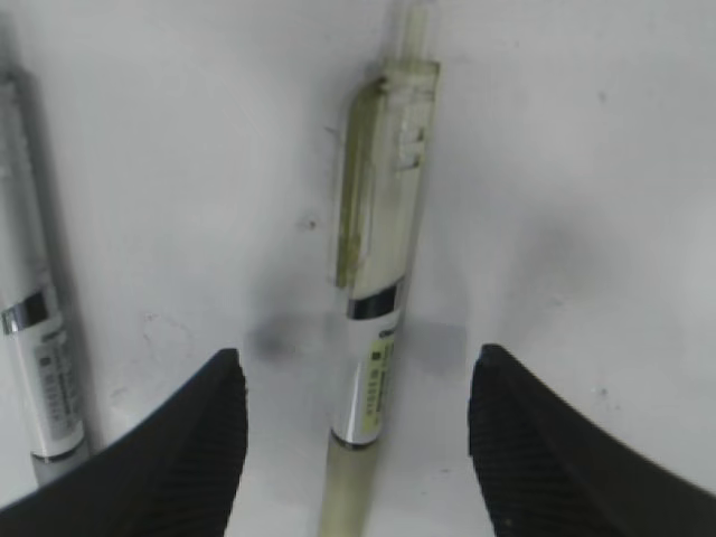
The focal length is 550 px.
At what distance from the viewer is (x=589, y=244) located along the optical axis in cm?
12.0

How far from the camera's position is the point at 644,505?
64 millimetres

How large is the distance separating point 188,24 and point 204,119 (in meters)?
0.017

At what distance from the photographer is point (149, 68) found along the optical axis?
0.106 metres

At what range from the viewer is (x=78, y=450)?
0.131 metres

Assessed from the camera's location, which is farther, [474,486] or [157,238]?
[474,486]

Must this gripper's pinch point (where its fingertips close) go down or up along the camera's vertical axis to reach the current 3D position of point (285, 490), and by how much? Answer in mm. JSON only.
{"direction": "down", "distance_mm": 38}

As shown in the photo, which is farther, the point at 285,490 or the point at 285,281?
the point at 285,490

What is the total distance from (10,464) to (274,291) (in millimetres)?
84

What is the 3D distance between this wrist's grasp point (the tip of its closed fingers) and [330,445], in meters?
0.025

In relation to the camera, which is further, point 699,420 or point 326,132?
point 699,420

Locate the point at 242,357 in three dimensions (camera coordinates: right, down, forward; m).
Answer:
(-0.028, 0.026, 0.130)

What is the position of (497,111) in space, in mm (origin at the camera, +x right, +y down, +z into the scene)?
(27, -27, 109)

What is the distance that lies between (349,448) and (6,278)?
0.266ft

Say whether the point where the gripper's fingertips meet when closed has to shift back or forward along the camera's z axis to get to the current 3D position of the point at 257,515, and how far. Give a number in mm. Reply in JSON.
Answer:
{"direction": "forward", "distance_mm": 26}

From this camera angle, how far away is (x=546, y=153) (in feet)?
0.369

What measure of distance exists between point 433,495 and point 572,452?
7.8 centimetres

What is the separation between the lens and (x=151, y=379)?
0.432 feet

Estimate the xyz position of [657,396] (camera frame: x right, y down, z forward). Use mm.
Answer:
(72, 36, 135)

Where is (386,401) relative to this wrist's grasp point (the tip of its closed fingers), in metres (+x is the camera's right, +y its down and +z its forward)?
(0.008, 0.012, 0.014)

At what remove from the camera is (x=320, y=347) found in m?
0.129

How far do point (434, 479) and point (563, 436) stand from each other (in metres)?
0.071

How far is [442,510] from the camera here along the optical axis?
0.148 metres

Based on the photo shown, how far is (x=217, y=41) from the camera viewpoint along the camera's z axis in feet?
0.342

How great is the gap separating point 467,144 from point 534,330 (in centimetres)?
4.7
